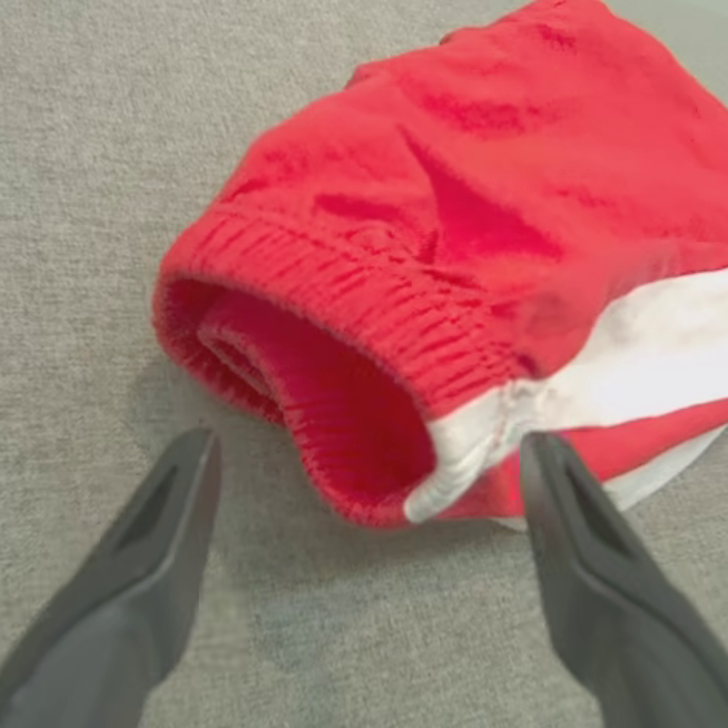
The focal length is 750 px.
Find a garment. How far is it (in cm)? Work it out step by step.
Pixel: (508, 250)
Endpoints: (429, 48), (679, 469)
Apparent size = sqrt((679 - 429)^2 + (469 - 48)^2) = 490 px
True size: about 15.1 cm
Distance from the camera = focal length * true size / apparent size = 750 * 15.1 / 490 = 23.1 cm
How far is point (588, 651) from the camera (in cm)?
8.2
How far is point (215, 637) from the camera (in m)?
0.158
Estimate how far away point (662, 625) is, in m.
0.075
